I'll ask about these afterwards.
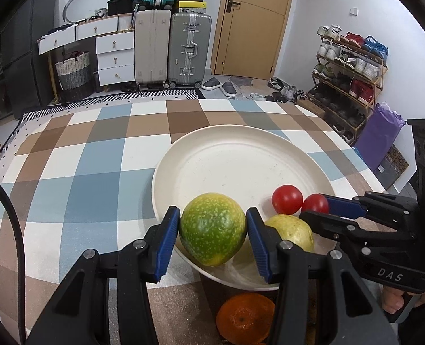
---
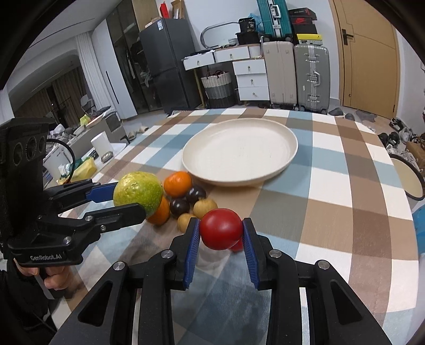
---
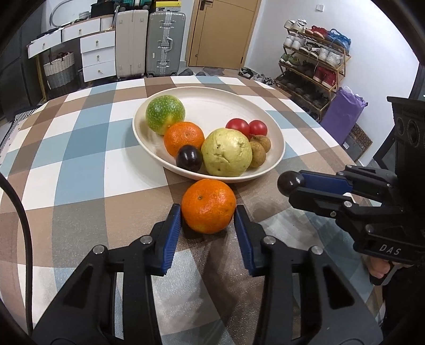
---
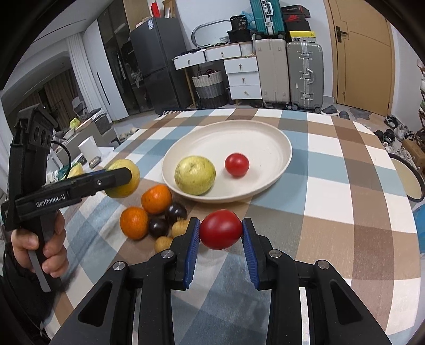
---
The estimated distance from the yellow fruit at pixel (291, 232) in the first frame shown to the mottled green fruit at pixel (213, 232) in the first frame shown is 63 millimeters.
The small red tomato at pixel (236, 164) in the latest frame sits 207 millimeters from the camera.
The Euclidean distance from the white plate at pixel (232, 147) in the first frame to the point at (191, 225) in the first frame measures 170 millimeters.
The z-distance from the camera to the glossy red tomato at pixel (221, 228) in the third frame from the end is 106 millimeters.
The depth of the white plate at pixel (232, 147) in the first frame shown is 256 millimeters.
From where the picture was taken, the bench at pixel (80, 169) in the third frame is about 163 millimeters away.
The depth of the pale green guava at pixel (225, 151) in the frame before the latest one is 156 millimeters.
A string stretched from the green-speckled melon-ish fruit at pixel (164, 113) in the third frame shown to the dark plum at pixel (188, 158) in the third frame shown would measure 72 millimeters.
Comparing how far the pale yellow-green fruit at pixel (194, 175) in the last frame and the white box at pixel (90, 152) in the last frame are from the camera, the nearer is the pale yellow-green fruit.
